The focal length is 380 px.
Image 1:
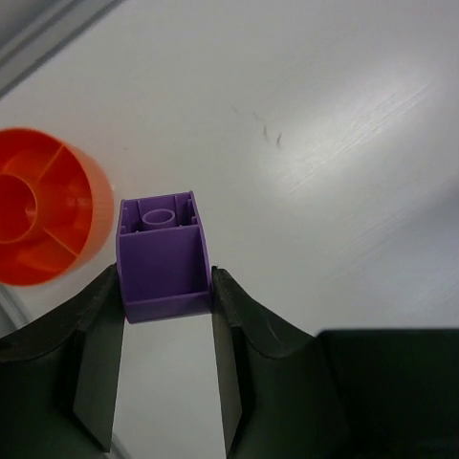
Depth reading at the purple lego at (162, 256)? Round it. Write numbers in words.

Fourteen centimetres

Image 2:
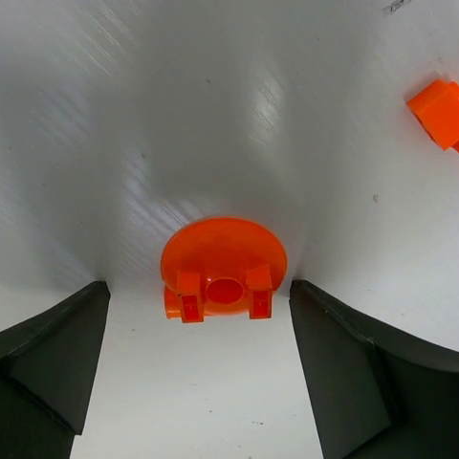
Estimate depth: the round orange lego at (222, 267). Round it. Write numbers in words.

Thirteen centimetres

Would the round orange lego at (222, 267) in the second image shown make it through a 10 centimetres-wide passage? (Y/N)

Y

